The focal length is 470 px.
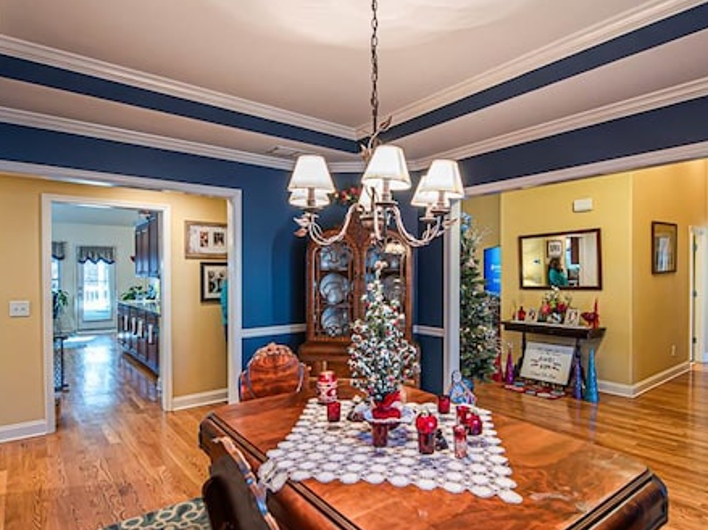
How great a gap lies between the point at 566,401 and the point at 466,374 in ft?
3.75

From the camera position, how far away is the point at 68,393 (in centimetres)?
569

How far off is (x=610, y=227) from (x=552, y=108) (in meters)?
2.97

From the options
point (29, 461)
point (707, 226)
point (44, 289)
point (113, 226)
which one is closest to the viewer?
point (29, 461)

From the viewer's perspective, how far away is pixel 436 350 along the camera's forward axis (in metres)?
4.10

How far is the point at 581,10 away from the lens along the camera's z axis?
2061 mm

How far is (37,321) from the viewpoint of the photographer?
14.1ft

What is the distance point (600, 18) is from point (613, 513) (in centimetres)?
206

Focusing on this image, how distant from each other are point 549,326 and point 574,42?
384 cm

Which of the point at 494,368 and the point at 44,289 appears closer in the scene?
the point at 44,289

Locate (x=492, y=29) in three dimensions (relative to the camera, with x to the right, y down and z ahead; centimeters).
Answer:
(67, -112, 226)

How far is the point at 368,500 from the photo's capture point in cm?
130

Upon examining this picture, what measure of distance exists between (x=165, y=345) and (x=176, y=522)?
2533mm

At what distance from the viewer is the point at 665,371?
561cm

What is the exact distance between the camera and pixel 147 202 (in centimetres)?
492

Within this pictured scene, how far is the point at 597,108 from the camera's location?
9.26ft

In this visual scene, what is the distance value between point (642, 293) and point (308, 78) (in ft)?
15.0

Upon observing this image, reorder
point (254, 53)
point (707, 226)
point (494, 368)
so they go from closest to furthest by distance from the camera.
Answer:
point (254, 53) < point (494, 368) < point (707, 226)

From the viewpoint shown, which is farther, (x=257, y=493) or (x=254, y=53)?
(x=254, y=53)

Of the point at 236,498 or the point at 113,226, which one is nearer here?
the point at 236,498

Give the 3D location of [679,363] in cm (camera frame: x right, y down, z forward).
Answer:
(438, 132, 594)

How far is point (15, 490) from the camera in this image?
315 cm

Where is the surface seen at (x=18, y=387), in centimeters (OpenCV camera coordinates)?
(-290, 108, 419)
